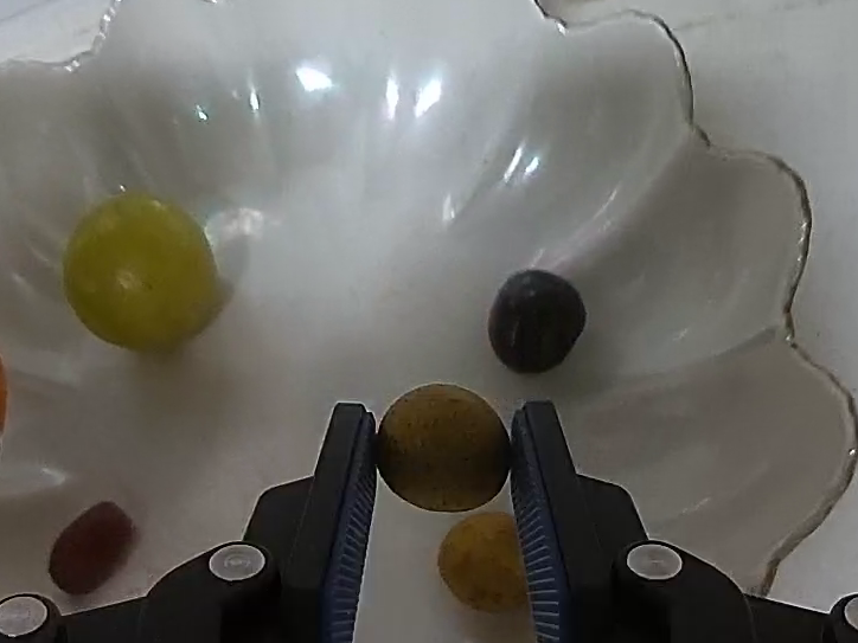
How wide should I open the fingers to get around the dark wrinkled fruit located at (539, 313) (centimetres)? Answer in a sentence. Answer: A grasp on the dark wrinkled fruit located at (539, 313) requires a jaw opening of about 2.5 cm.
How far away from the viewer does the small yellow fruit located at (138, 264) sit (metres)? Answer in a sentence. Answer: The range from the camera to the small yellow fruit located at (138, 264) is 0.199 m.
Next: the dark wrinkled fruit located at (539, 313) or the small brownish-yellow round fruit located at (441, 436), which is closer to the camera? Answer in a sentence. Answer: Between the dark wrinkled fruit located at (539, 313) and the small brownish-yellow round fruit located at (441, 436), the one closer to the camera is the small brownish-yellow round fruit.
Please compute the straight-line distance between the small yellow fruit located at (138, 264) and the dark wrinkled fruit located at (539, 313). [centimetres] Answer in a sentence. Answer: The small yellow fruit located at (138, 264) and the dark wrinkled fruit located at (539, 313) are 11.5 cm apart.
